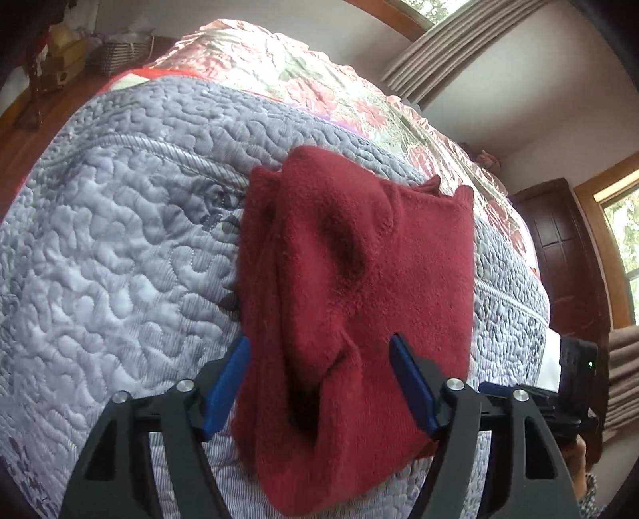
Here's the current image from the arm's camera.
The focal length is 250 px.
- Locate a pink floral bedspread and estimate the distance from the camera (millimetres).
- (303, 83), 644 mm
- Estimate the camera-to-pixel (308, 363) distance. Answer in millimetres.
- 136 mm from the camera.
